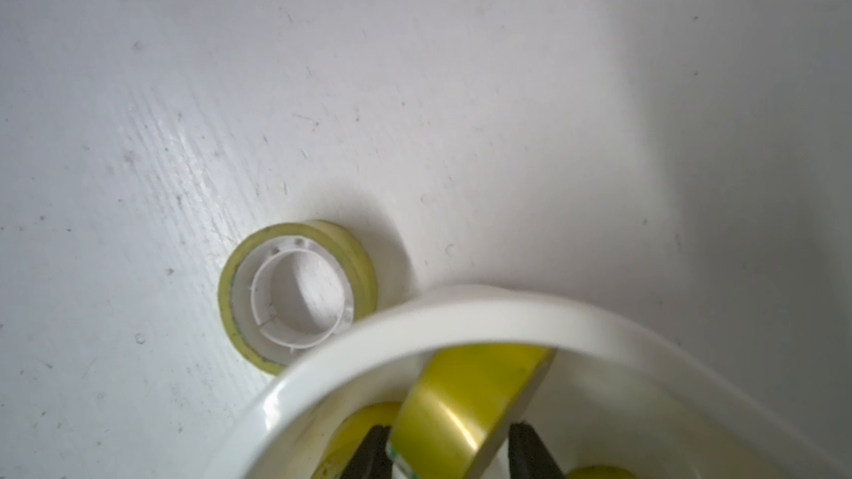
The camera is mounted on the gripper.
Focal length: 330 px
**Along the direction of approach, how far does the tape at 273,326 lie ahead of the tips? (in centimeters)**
2.1 cm.

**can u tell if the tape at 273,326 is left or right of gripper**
Left.

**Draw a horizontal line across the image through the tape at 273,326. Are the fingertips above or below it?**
Below.

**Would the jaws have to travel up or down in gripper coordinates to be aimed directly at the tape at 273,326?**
Up.

